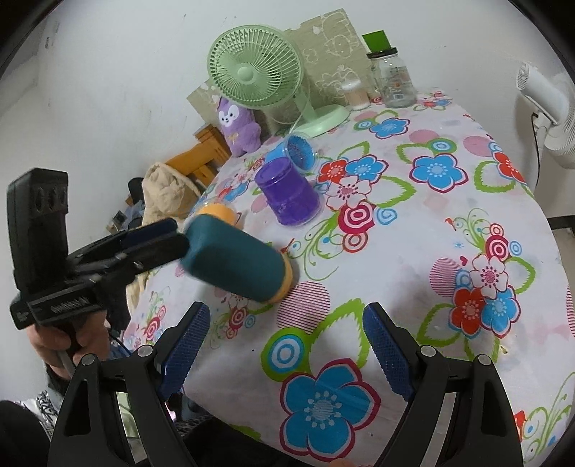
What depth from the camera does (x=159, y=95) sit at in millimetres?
600

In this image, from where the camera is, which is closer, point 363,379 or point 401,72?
point 363,379

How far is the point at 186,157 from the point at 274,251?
79.5cm

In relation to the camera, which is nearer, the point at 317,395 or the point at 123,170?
the point at 317,395

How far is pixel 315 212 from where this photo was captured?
29.1 cm

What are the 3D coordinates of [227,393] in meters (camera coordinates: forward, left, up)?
(0.189, 0.061, -0.155)

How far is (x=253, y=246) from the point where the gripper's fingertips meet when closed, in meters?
0.08

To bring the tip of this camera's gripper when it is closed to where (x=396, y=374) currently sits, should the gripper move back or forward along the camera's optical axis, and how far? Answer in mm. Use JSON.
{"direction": "back", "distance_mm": 61}

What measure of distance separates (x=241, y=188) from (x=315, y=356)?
412 millimetres

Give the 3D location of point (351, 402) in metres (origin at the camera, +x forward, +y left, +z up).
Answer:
(0.134, -0.051, -0.121)

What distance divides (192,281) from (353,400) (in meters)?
0.31

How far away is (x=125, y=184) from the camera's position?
1.08 metres

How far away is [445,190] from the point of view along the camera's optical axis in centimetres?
20.3

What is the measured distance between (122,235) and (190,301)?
0.597 ft

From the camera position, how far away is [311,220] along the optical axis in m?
0.29

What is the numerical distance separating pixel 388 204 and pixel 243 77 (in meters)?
0.38

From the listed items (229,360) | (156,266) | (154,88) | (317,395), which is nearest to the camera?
(156,266)

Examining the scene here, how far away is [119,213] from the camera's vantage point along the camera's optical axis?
3.860 ft

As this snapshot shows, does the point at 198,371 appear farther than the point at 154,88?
No

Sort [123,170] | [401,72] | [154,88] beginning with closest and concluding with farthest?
[401,72], [154,88], [123,170]

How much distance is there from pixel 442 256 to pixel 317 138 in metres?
0.40

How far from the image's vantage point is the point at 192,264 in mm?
167

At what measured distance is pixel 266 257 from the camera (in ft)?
0.68

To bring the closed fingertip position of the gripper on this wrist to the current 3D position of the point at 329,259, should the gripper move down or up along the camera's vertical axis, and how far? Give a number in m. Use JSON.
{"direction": "up", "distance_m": 0.022}

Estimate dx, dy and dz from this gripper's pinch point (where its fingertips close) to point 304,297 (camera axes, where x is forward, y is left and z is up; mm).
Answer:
(95, -18, -16)

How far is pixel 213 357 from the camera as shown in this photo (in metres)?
0.23

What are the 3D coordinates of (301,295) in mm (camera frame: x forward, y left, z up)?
(227, -17, -52)
